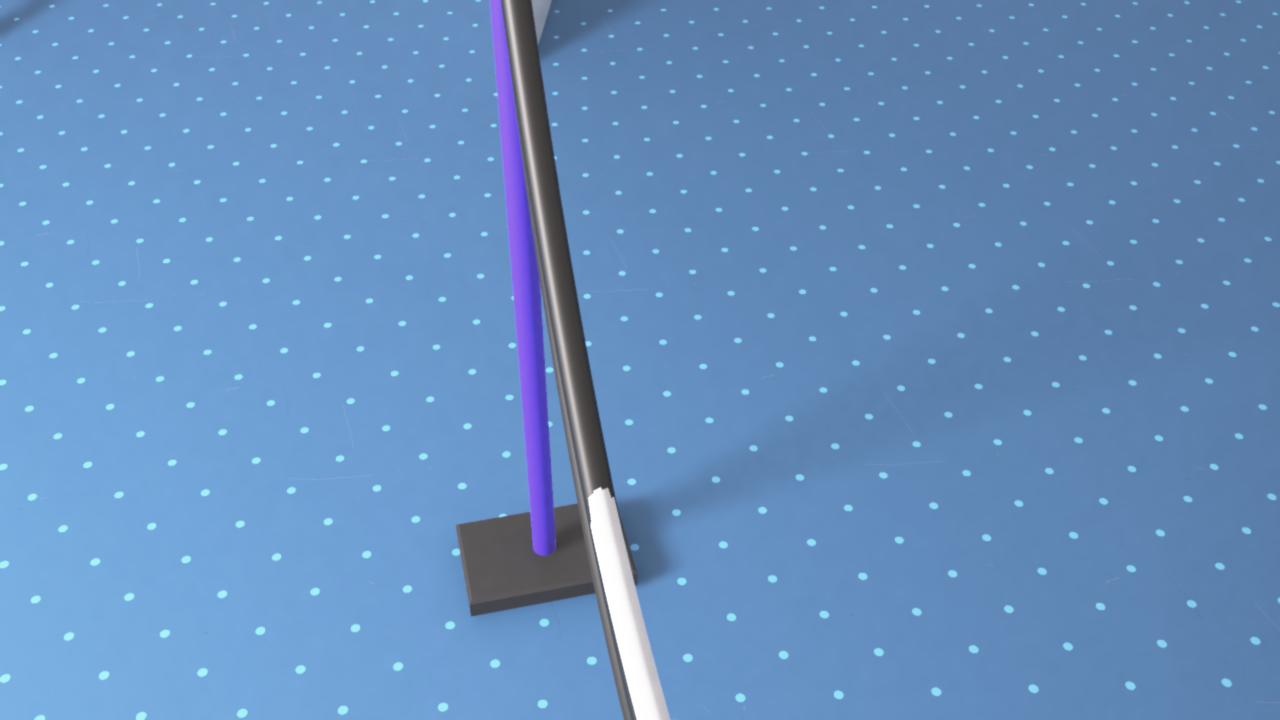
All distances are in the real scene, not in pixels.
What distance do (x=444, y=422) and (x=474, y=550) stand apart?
0.421ft

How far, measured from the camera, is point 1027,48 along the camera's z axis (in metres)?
1.254

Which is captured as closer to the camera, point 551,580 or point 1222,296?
point 551,580

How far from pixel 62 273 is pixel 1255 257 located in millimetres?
925

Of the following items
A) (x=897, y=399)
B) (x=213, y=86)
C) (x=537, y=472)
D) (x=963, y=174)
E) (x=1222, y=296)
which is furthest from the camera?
(x=213, y=86)

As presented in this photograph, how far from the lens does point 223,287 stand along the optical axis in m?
0.971

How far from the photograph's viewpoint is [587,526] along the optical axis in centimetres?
50.7

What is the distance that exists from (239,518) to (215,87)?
0.546m

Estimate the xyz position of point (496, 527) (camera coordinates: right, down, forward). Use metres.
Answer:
(-0.087, 0.101, 0.776)

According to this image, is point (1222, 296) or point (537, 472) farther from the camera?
point (1222, 296)

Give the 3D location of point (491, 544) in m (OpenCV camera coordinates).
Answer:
(-0.089, 0.110, 0.766)

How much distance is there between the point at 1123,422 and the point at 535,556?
0.410m

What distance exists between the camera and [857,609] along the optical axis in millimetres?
750

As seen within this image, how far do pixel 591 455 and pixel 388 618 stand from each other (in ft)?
1.026

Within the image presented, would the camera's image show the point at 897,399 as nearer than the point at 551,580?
No

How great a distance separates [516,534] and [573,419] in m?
0.300

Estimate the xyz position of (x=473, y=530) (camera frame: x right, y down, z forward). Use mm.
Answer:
(-100, 103, 774)

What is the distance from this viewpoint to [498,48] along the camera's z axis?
54.0 centimetres

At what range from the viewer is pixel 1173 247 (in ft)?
3.326

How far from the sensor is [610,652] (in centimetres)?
48.7

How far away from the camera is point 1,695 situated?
0.704 meters

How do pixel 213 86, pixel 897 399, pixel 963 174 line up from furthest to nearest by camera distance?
1. pixel 213 86
2. pixel 963 174
3. pixel 897 399

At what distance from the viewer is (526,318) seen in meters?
0.638
